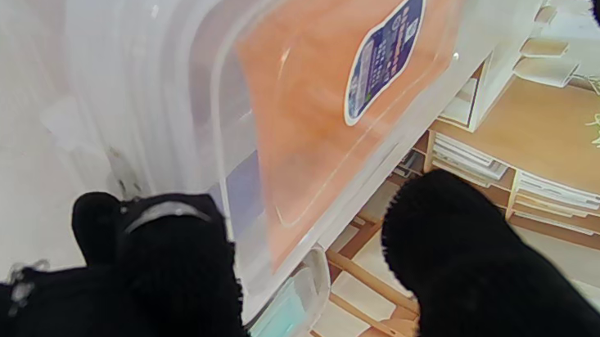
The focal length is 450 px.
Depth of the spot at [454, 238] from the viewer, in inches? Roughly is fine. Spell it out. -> Four inches.
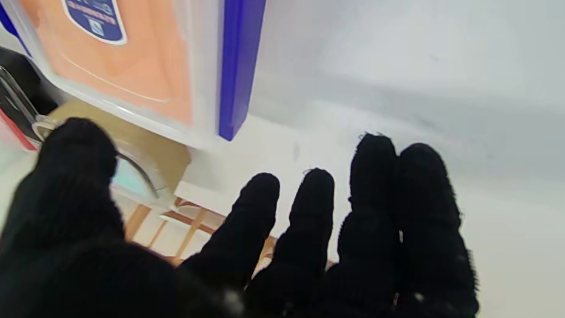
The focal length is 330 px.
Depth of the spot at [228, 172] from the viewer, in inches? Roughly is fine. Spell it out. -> Fifteen inches.
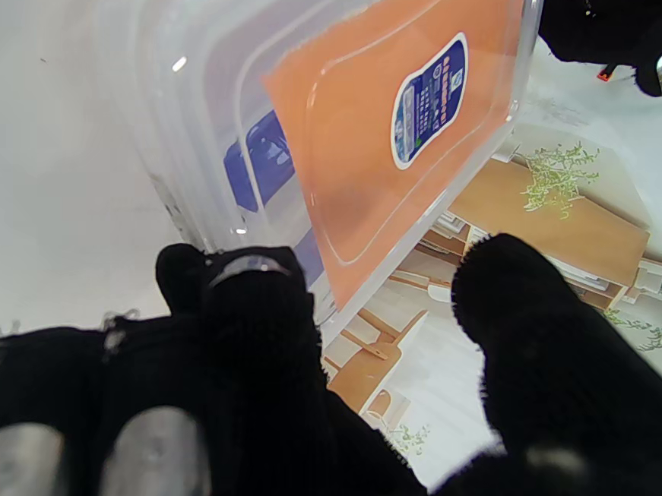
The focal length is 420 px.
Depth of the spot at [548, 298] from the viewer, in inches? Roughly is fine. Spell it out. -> Four inches.
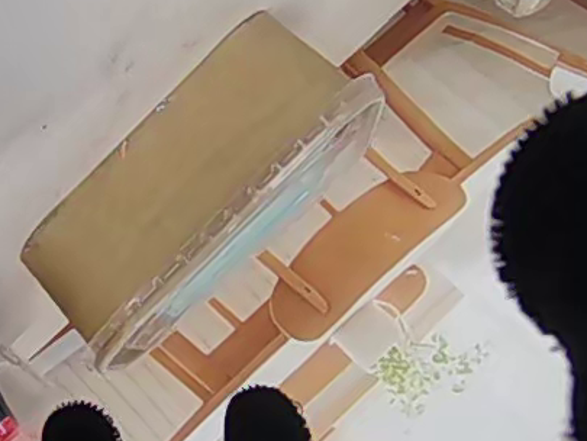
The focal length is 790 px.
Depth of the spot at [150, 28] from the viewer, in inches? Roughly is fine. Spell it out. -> Ten inches.
